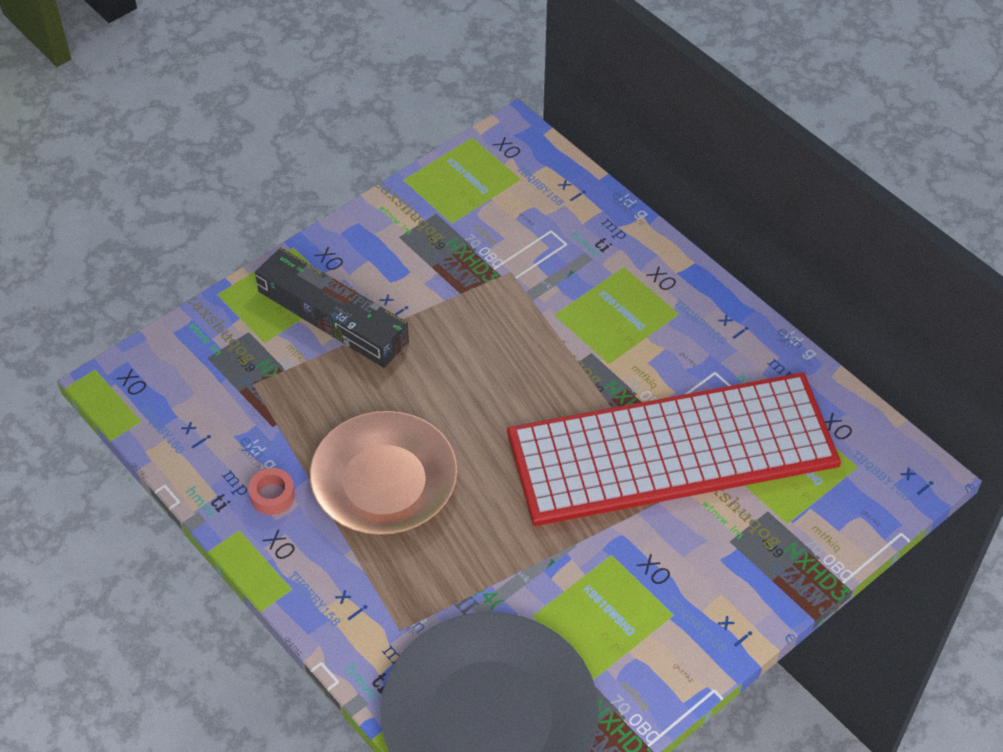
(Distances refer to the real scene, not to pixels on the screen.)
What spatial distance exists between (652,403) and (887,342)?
11.78 inches

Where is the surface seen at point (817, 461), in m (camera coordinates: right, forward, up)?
(0.357, 1.952, -0.097)

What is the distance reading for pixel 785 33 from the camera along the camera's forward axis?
3.63 metres

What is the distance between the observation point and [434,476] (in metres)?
1.94

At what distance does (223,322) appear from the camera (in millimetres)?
2086

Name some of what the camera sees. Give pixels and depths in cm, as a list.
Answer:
- plate (383, 472): 195.3 cm

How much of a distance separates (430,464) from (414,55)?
180.7 cm

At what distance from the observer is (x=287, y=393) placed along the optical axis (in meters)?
2.02

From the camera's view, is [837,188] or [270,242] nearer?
[837,188]

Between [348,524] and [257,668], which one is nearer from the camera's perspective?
[348,524]

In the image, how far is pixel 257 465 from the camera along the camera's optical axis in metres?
1.96

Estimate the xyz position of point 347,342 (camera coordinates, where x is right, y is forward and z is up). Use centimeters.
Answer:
(-18.4, 205.9, 3.9)

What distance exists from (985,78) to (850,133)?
1.094 ft

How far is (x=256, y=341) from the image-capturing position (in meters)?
2.07

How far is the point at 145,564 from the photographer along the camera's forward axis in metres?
2.87

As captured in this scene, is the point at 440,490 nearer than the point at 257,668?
Yes

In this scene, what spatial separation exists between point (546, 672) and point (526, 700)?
0.04m

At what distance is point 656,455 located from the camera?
1952 millimetres
